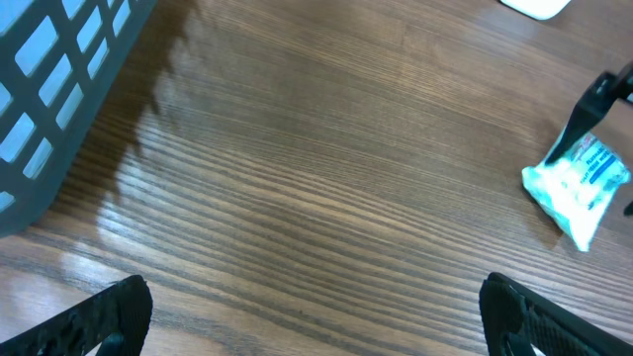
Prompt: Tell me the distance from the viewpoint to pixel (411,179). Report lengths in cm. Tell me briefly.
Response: The distance between the lens and pixel (411,179) is 28.1 centimetres.

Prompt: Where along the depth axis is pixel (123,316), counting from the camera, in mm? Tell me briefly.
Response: The distance from the camera to pixel (123,316) is 80 millimetres.

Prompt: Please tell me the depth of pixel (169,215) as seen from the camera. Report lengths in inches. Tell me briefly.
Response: The estimated depth of pixel (169,215) from the camera is 8.6 inches.

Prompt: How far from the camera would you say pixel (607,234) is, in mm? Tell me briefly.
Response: The distance between the lens and pixel (607,234) is 315 millimetres.

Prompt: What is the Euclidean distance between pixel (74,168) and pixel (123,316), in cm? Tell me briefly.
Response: distance from pixel (74,168) to pixel (123,316) is roughly 18.1 centimetres

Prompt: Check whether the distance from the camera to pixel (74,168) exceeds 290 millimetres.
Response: no

